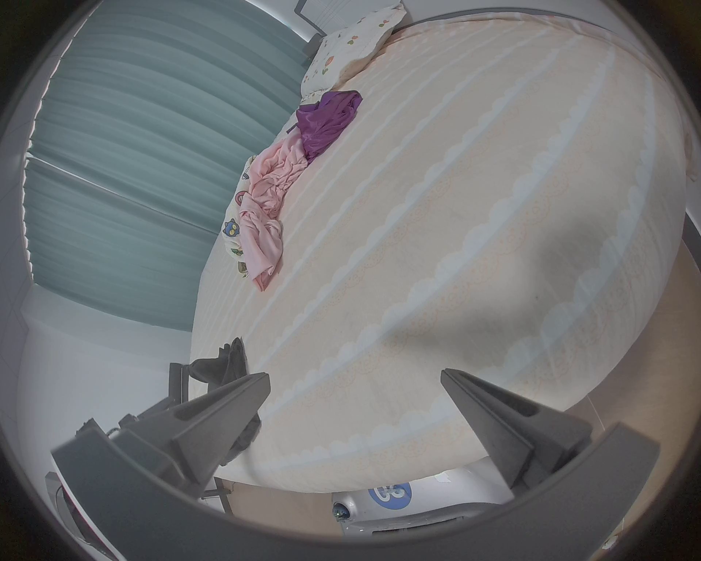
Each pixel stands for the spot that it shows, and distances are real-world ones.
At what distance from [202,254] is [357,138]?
195.5 cm

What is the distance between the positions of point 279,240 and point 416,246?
26.0 centimetres

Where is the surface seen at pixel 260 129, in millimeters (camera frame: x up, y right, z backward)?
(1132, -664, -1094)

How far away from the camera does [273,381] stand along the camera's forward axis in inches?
9.41

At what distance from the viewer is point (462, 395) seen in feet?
0.22

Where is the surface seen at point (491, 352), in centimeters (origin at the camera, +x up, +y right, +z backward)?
(-4.4, 8.8, -9.7)

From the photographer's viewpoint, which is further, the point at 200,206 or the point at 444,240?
the point at 200,206

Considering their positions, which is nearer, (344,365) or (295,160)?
(344,365)

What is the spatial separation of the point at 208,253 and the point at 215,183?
701 mm

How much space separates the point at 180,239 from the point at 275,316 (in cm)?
186.0

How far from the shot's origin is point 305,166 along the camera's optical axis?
1.212ft

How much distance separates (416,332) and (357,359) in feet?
0.19

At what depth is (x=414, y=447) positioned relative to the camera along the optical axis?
108 mm

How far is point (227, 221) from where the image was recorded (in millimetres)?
363

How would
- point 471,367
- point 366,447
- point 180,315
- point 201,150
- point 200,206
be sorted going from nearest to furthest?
point 471,367 < point 366,447 < point 201,150 < point 200,206 < point 180,315

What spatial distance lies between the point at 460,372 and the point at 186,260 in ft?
7.31

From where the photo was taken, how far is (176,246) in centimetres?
137.5

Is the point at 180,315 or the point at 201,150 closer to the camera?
the point at 201,150

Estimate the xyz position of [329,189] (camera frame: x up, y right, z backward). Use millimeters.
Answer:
(142, -31, -275)

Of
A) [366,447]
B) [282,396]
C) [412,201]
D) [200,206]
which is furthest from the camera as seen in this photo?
[200,206]

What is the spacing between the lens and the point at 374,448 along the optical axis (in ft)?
0.41

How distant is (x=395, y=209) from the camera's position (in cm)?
17.9

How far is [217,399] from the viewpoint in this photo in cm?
5.6
